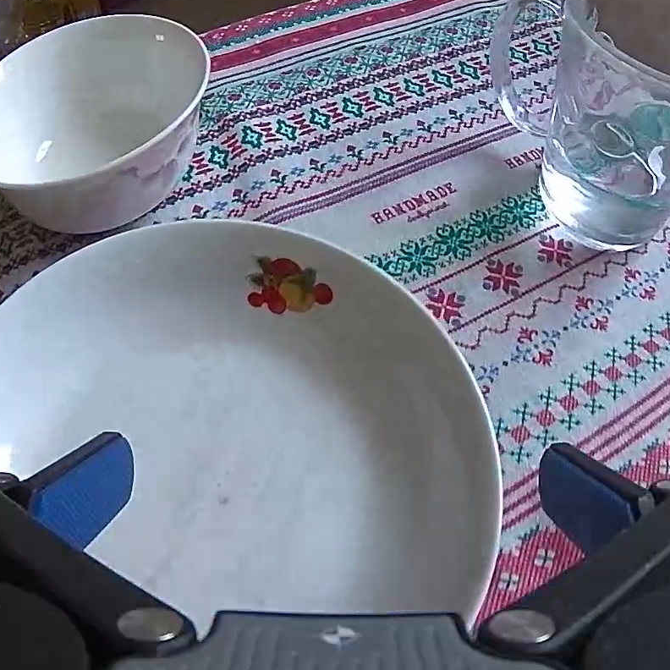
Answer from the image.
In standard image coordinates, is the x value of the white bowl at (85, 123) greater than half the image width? no
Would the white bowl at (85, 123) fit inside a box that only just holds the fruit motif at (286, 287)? no
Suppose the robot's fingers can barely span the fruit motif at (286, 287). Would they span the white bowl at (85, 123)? no
